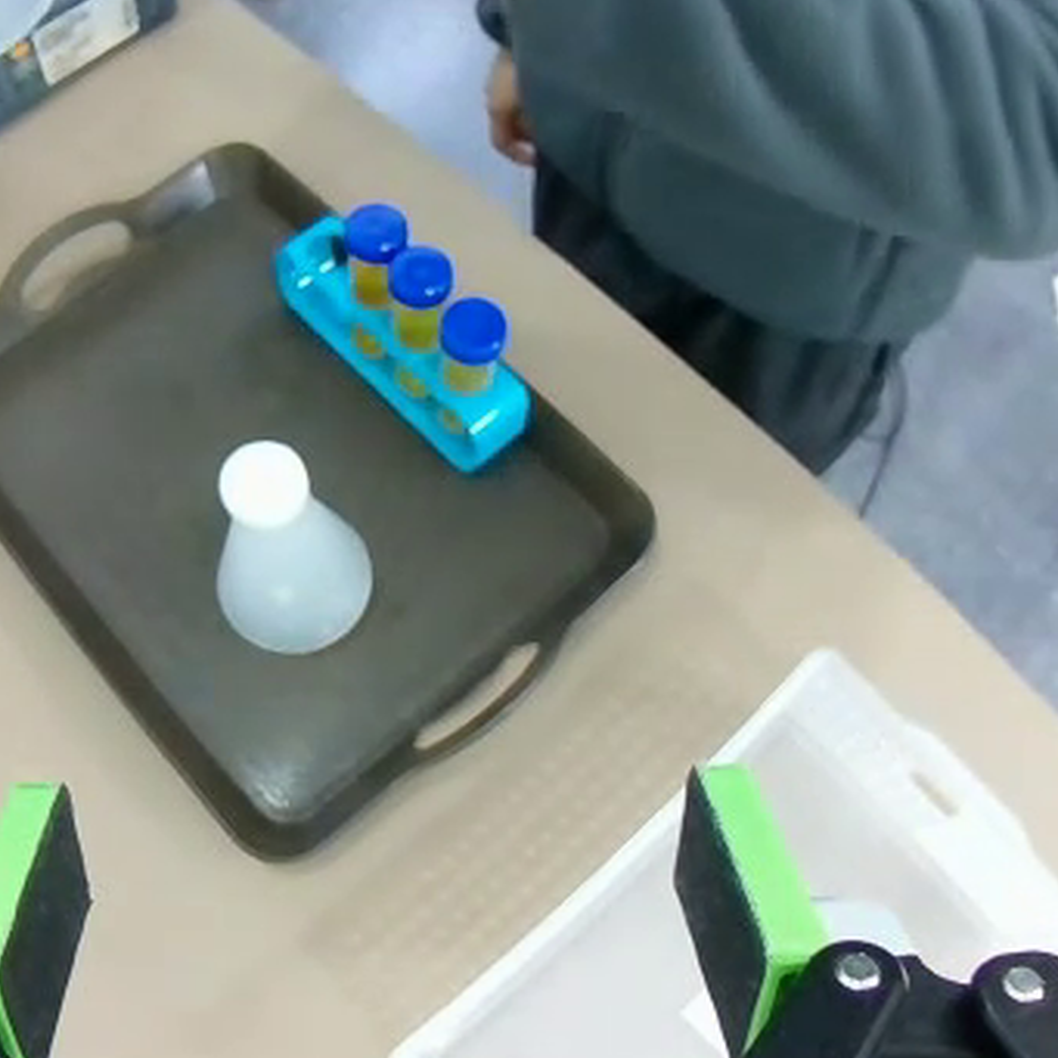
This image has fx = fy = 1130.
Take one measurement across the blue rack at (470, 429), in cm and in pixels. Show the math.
Real size ≈ 17.6 cm
Edge pixels: (294, 239), (510, 445)
Size in the image = sqrt((510 - 294)^2 + (445 - 239)^2) = 298 px
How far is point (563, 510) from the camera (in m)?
0.630
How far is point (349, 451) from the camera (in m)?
0.652
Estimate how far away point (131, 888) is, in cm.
55.8
